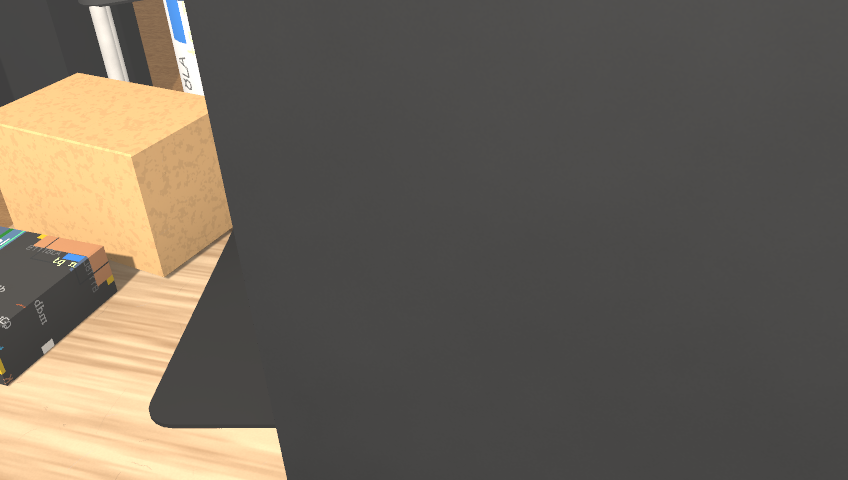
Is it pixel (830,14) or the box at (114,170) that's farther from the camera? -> box at (114,170)
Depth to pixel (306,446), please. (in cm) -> 26.5
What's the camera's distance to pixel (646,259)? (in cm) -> 18.5
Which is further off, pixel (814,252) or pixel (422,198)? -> pixel (422,198)
